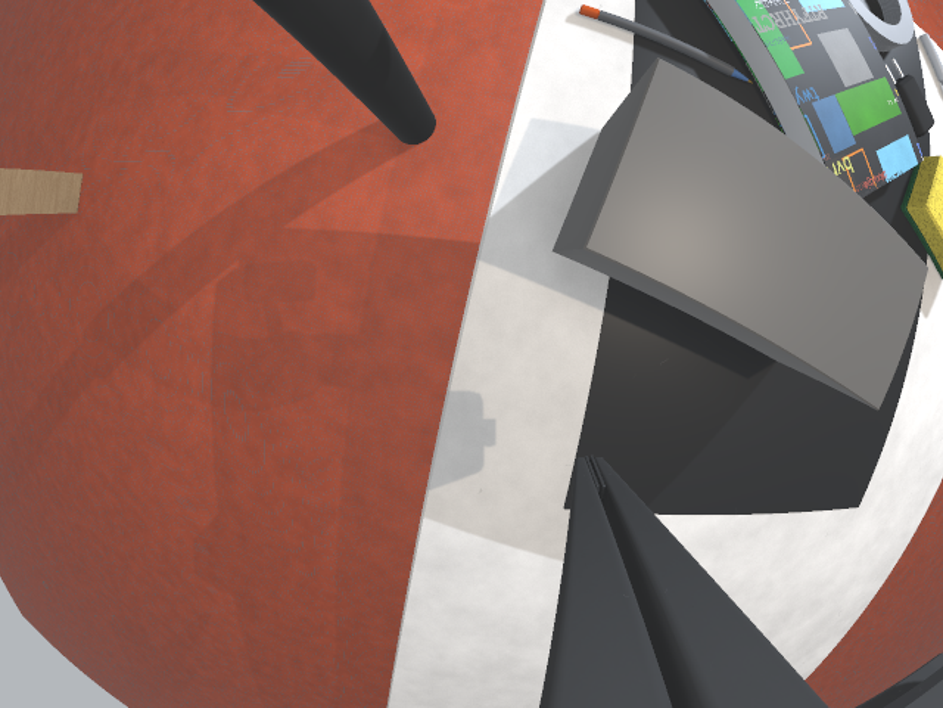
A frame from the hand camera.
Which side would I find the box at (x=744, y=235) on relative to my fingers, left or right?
Right
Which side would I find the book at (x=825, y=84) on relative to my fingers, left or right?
Right
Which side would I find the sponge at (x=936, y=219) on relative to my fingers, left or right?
Right
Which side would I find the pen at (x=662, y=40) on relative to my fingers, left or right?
Right
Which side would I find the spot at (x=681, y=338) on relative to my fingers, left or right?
Right
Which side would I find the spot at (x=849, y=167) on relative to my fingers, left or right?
Right
